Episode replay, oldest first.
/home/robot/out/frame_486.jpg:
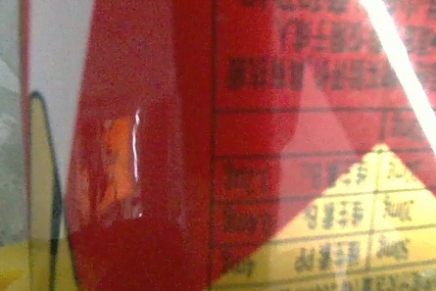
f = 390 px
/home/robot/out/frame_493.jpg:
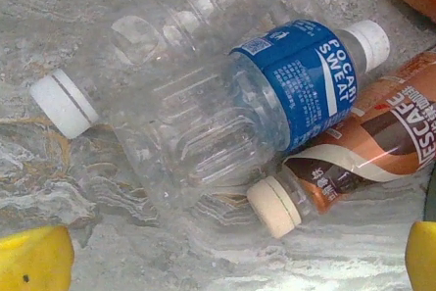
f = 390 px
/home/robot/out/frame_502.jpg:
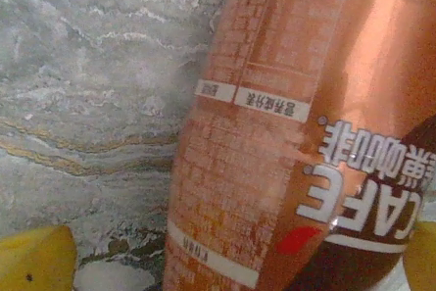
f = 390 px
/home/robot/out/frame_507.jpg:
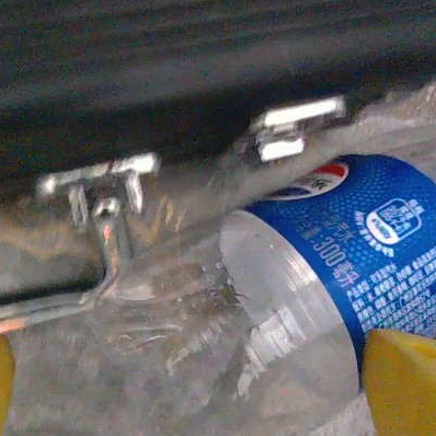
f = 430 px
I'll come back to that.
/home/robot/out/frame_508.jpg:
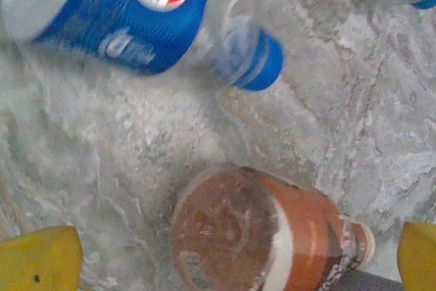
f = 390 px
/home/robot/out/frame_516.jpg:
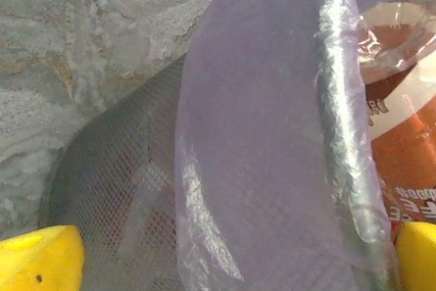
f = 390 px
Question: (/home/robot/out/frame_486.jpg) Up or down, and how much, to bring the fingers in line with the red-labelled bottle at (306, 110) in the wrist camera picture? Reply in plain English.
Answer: The gripper's vertical error to the red-labelled bottle at (306, 110), expressed in its own frame, is 51 mm up.

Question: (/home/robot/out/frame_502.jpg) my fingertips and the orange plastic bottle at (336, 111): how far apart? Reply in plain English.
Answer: From the fingertips, the distance to the orange plastic bottle at (336, 111) comes to 45 mm.

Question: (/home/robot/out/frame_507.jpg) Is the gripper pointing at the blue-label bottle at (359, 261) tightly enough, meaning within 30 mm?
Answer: no

